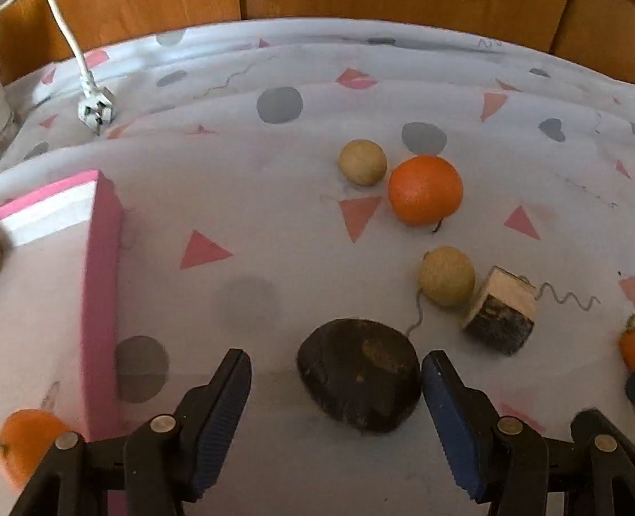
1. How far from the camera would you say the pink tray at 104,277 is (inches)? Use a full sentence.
Measured from the camera, the pink tray at 104,277 is 5.4 inches away.
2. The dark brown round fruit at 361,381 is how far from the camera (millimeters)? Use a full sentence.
From the viewpoint of this photo, the dark brown round fruit at 361,381 is 103 millimeters away.
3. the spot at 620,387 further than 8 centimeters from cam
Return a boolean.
true
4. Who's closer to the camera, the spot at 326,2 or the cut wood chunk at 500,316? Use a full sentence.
Measured from the camera, the closer of the spot at 326,2 and the cut wood chunk at 500,316 is the cut wood chunk at 500,316.
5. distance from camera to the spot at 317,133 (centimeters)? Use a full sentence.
The camera sees the spot at 317,133 at a depth of 21.7 centimeters.
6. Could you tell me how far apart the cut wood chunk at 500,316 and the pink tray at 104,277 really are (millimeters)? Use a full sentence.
The vector from the cut wood chunk at 500,316 to the pink tray at 104,277 has a length of 171 millimeters.
